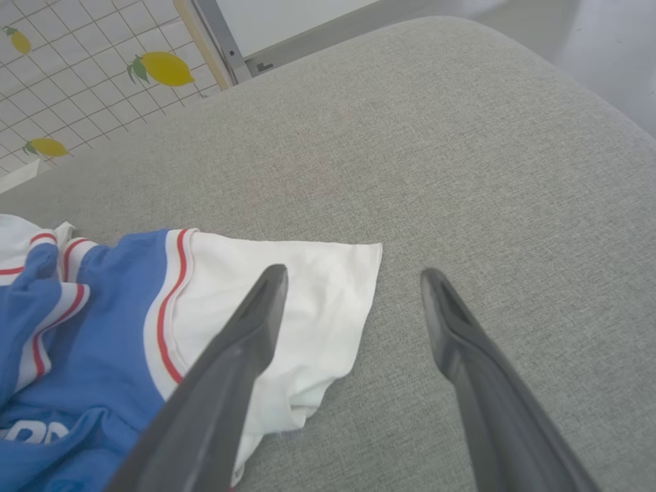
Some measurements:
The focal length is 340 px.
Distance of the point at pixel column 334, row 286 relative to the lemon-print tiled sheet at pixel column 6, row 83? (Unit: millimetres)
approx. 867 mm
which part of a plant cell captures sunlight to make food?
the chloroplast
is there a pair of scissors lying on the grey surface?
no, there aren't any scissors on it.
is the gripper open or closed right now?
open
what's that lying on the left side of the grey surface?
a blue and white piece of clothing with red trim
